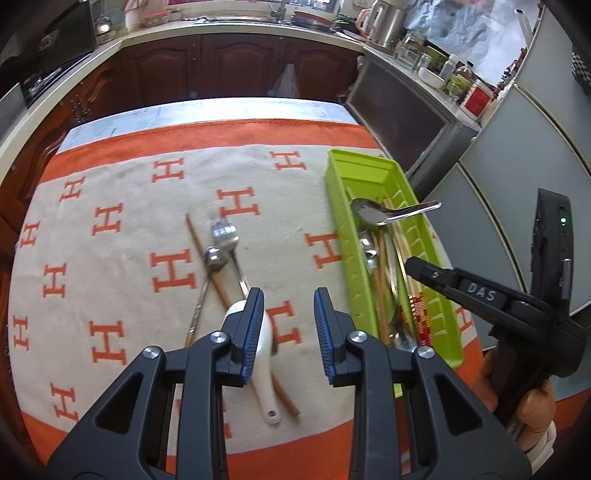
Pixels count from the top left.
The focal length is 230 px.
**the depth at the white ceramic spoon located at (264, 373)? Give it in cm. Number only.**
16.4

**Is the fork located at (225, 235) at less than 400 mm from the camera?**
yes

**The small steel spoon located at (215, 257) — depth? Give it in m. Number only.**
0.217

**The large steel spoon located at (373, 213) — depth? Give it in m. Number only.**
0.272

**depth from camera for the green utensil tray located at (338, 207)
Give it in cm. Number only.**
26.3

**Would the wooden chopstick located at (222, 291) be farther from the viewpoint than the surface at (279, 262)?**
no

